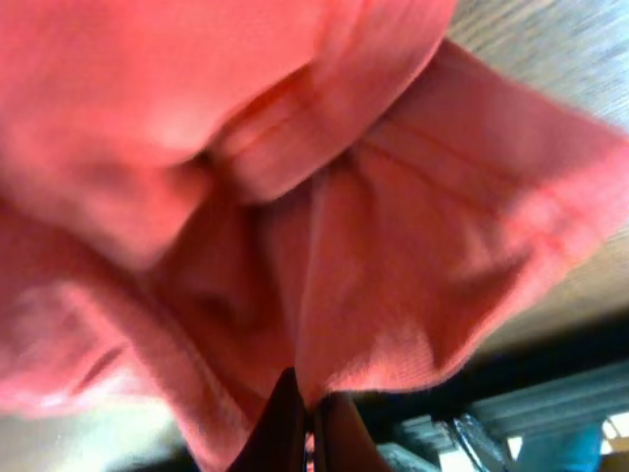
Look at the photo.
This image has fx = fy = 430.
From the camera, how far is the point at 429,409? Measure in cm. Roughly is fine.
22
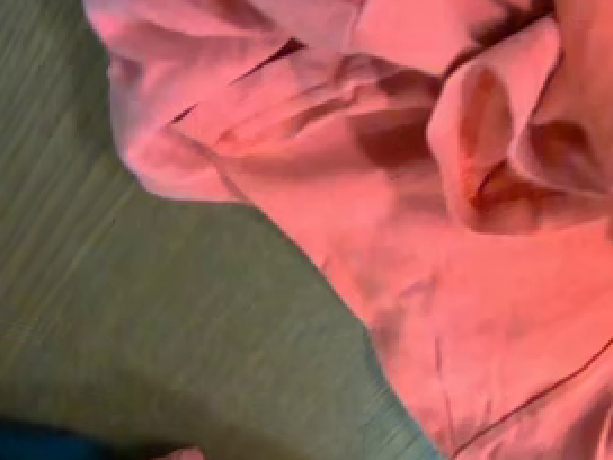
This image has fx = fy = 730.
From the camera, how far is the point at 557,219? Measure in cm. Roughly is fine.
22
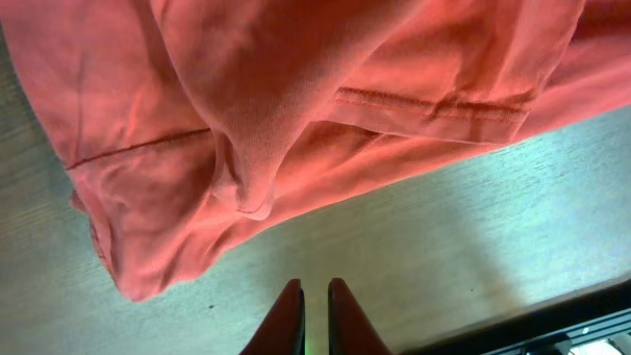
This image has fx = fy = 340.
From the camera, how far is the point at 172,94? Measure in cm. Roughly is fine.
14
